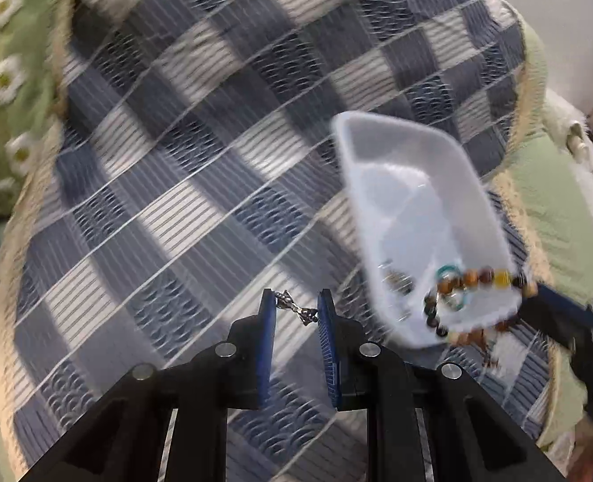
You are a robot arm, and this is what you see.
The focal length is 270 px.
[request] Tell which is farther away: the surface at column 136, row 231 or the surface at column 367, row 158.
[reply] The surface at column 367, row 158.
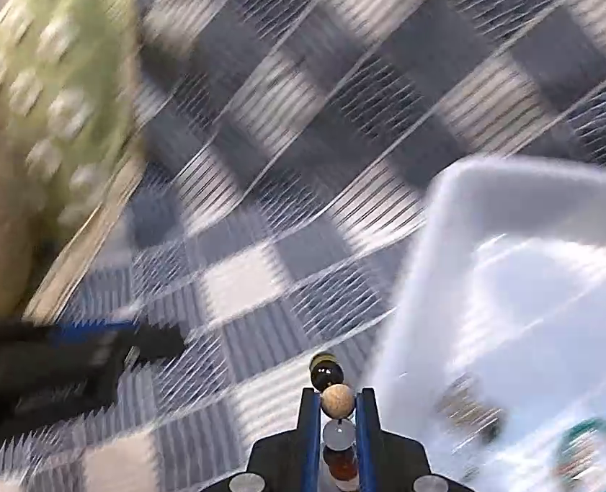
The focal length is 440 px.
[request] Tell which is farther away: the surface at column 119, row 348 or the surface at column 170, row 171.
[reply] The surface at column 170, row 171.
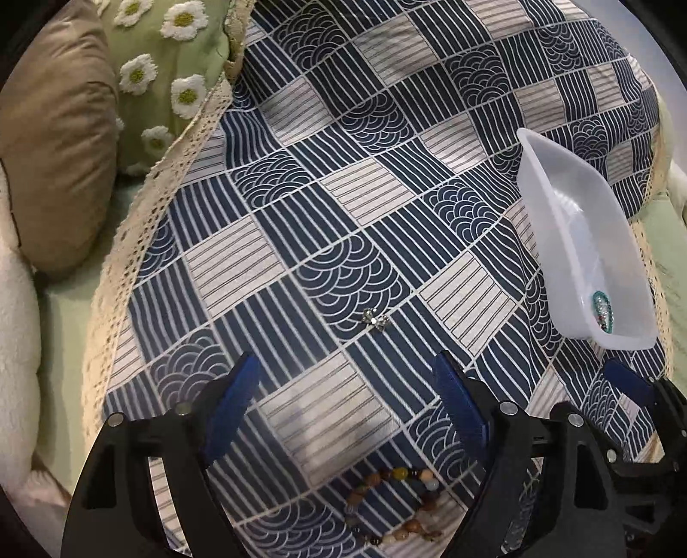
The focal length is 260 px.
[request] Tell which is farther away: the surface at column 374, row 107 or the surface at column 232, row 389.
[reply] The surface at column 374, row 107.
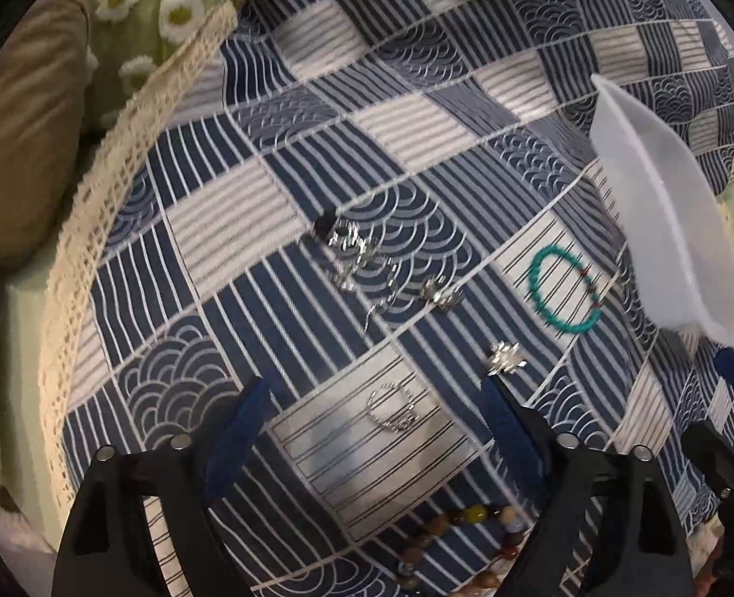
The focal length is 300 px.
[request] Tell which is farther away: the surface at column 202, row 438 or the surface at column 248, row 374.
[reply] The surface at column 248, row 374.
